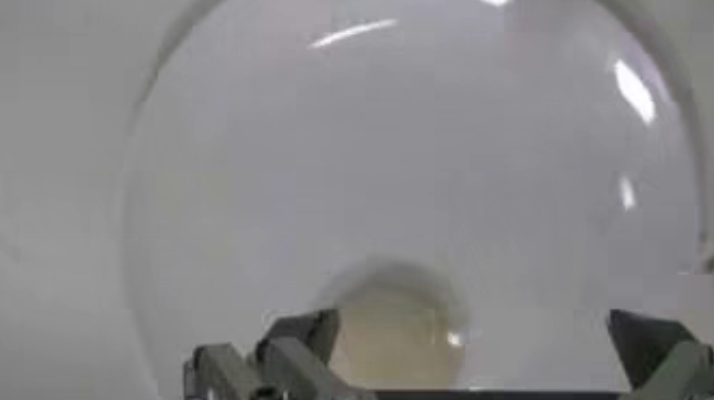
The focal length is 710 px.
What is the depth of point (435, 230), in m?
0.40
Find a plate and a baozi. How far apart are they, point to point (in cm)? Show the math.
Plate: pixel (392, 145), depth ~ 39.5 cm
Baozi: pixel (392, 323), depth ~ 39.8 cm
Offset across the image ~ 9.9 cm
Depth offset = 39.8 - 39.5 = 0.3 cm
Straight-line distance = sqrt(offset across the image**2 + depth offset**2) = sqrt(9.9**2 + 0.3**2) = 9.9 cm
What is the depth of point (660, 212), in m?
0.41
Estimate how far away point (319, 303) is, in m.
0.39
